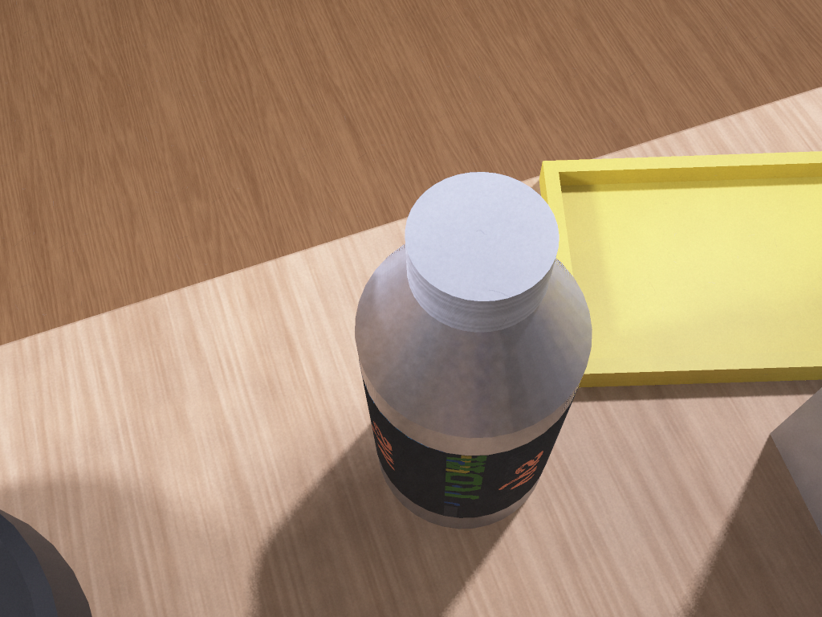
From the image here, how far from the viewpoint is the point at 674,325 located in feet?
0.93

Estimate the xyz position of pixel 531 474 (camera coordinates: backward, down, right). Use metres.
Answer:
(-0.224, 0.047, 0.034)

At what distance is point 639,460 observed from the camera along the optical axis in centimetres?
26.5

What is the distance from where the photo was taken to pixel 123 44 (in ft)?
4.71

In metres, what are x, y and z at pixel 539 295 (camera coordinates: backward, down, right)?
(-0.157, -0.003, 0.025)

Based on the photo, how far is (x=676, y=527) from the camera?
0.25 meters

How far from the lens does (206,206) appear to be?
1.26 metres

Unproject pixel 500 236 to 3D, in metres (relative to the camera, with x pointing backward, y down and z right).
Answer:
(-0.155, -0.014, 0.017)

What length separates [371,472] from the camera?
265 mm

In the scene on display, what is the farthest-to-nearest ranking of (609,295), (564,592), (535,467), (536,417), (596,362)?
(609,295) → (596,362) → (564,592) → (535,467) → (536,417)

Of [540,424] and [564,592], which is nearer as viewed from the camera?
[540,424]

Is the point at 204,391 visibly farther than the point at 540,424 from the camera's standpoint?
Yes

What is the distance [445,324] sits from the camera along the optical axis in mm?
164

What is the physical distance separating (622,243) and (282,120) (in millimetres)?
1124

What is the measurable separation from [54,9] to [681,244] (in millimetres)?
1505

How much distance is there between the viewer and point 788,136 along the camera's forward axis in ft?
1.07

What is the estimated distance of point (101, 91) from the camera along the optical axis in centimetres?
138.5

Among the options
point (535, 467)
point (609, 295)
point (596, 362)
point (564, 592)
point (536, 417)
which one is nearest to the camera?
point (536, 417)

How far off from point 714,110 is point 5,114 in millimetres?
1201

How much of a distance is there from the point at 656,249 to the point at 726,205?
0.116ft

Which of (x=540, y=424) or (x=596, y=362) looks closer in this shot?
(x=540, y=424)

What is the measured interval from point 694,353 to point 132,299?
3.429 ft

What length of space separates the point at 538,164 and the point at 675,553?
109.0 cm
